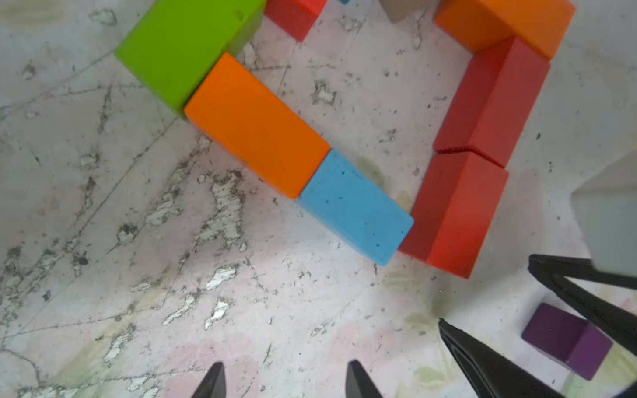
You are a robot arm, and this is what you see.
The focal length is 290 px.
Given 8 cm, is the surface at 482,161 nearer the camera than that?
No.
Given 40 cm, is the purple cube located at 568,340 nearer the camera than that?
Yes.
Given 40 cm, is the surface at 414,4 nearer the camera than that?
Yes.
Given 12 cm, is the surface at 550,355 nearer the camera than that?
No.
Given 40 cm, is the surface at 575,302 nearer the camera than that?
Yes.
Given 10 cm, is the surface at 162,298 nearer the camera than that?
No.
